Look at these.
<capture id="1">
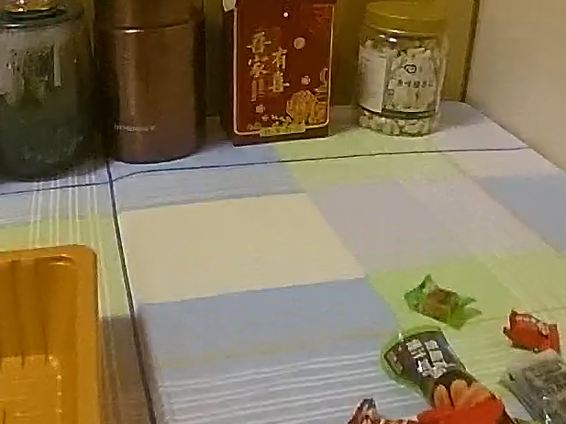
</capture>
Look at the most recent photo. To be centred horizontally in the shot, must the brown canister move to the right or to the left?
right
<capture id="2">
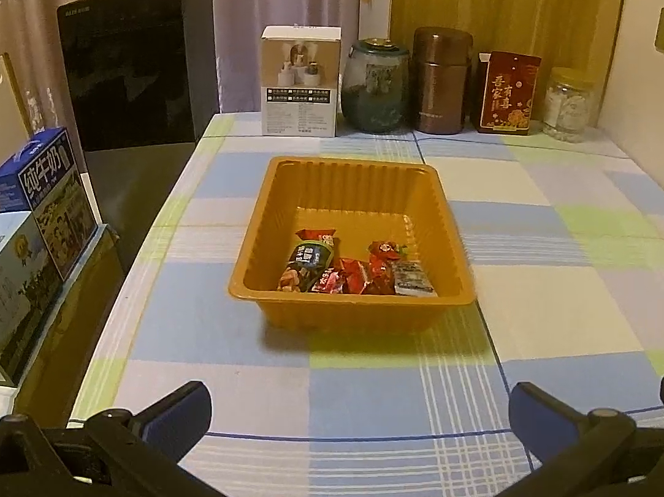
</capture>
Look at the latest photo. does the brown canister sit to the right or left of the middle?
right
